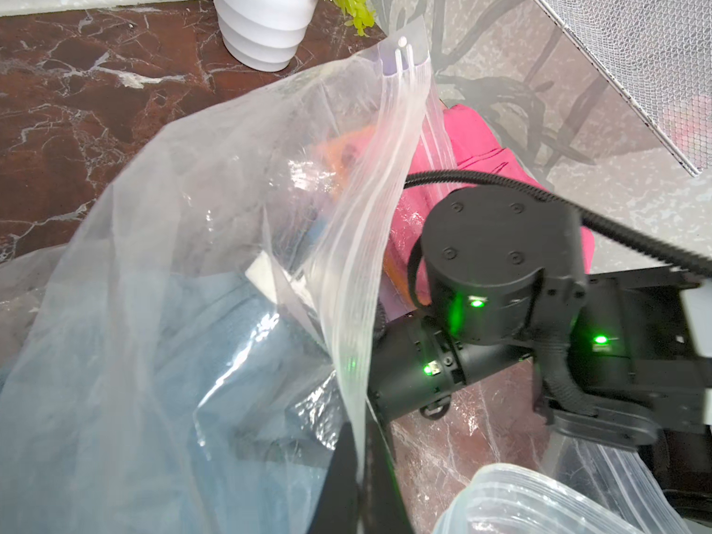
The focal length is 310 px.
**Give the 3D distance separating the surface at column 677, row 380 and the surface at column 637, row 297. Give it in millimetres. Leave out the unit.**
40

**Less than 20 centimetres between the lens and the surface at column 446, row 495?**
nope

